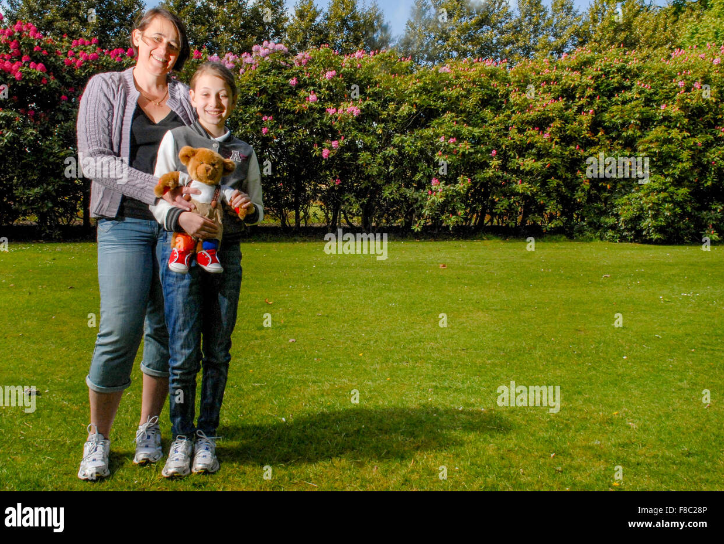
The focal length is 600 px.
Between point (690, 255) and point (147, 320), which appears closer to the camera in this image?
point (147, 320)

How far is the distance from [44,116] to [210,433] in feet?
41.6

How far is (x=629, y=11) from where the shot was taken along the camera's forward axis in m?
35.3

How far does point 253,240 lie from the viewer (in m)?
15.6

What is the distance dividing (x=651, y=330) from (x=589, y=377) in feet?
6.70

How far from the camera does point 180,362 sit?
3080 millimetres

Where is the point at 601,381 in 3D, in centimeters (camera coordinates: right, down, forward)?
(200, 91, 507)

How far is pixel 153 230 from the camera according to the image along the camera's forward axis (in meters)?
3.05

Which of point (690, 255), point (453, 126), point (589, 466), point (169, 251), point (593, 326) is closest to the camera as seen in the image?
point (169, 251)

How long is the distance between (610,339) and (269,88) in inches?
448

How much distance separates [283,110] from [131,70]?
1264cm

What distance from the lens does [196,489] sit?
10.1 ft

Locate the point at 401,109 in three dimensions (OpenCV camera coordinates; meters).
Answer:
(1.03, -4.21, 15.71)

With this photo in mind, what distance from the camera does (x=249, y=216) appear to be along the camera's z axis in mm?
3057

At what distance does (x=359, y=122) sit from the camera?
51.9ft

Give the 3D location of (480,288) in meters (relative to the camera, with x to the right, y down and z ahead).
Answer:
(1.76, 0.25, 8.98)

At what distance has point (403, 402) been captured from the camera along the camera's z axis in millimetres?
4488

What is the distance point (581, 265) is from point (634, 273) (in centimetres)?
106

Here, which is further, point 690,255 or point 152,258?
point 690,255

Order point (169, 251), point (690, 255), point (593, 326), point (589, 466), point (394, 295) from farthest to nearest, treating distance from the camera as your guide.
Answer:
point (690, 255) → point (394, 295) → point (593, 326) → point (589, 466) → point (169, 251)

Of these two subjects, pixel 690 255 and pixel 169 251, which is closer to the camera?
pixel 169 251

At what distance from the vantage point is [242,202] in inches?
115

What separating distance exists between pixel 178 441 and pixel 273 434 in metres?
0.75
